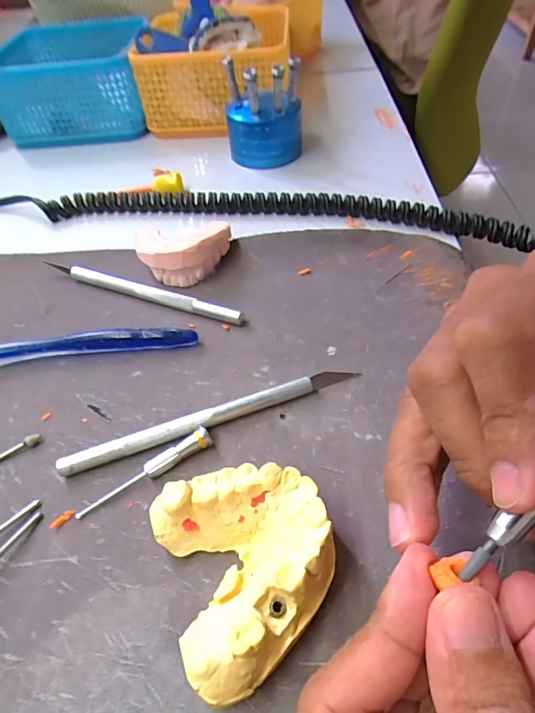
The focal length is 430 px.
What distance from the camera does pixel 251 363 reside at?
221mm

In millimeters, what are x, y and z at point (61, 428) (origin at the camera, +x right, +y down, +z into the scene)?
(-96, 34, 203)

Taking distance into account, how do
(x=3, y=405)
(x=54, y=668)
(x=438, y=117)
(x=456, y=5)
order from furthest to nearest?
1. (x=438, y=117)
2. (x=456, y=5)
3. (x=3, y=405)
4. (x=54, y=668)

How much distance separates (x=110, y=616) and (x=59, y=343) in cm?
13.4

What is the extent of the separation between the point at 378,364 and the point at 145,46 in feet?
1.118

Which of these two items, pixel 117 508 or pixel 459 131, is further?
pixel 459 131

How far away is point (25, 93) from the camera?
0.371 m

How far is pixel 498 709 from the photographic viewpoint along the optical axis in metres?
0.087

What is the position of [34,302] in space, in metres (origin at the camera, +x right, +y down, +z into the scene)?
(-0.142, -0.033, 0.264)

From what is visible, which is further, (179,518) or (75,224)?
(75,224)

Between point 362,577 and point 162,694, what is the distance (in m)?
0.075

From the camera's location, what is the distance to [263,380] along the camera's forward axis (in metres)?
0.214

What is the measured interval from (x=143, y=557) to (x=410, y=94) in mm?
1141

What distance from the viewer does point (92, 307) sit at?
255mm

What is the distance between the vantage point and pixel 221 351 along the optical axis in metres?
0.228

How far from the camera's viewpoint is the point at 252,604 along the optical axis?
0.454 ft

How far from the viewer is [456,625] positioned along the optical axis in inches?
3.86

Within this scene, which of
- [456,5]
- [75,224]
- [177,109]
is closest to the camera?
[75,224]

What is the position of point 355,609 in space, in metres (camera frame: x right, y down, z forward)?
(0.030, 0.087, 0.149)

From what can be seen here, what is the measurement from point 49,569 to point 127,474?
44mm

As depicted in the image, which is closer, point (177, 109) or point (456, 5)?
point (177, 109)

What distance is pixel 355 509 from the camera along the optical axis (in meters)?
0.171

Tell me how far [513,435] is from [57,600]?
16.1 cm
